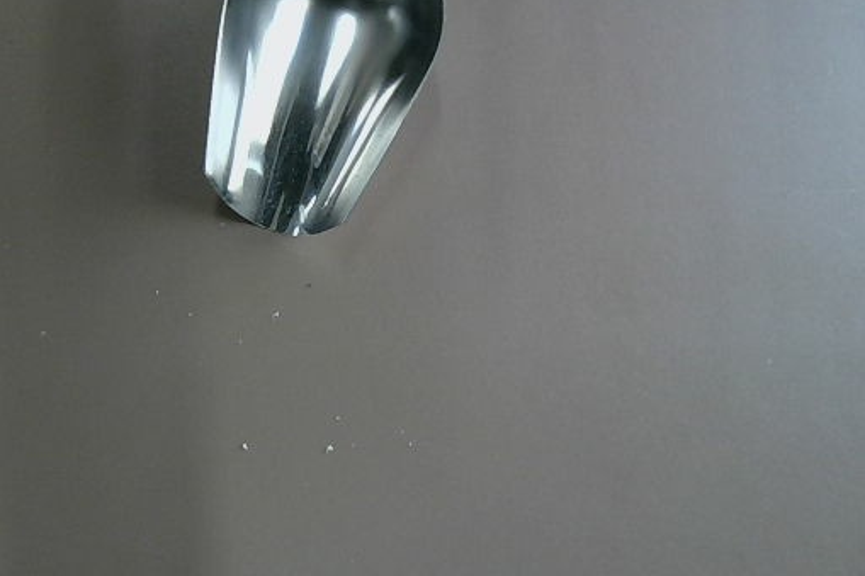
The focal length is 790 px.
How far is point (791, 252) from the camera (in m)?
0.396
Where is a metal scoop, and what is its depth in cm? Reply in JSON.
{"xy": [332, 17], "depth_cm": 35.8}
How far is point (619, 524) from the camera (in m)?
0.378
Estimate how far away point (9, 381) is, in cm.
35.9
